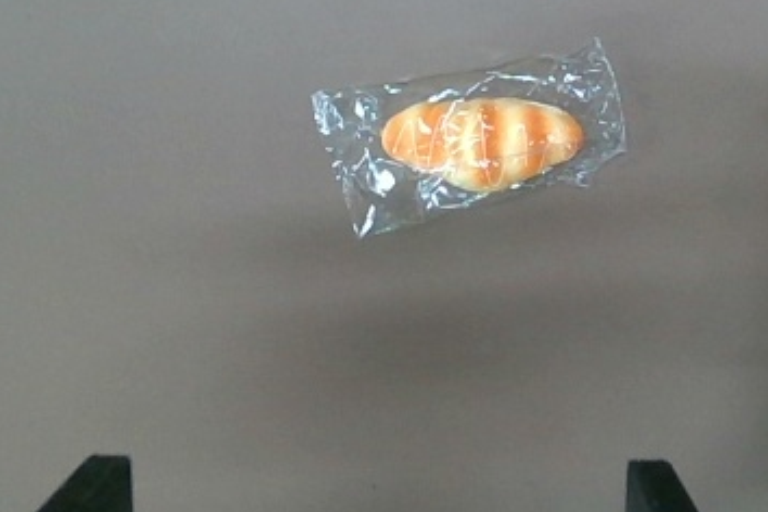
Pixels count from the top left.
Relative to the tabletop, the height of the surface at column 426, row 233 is 0.0 cm.
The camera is 57.5 cm above the tabletop.
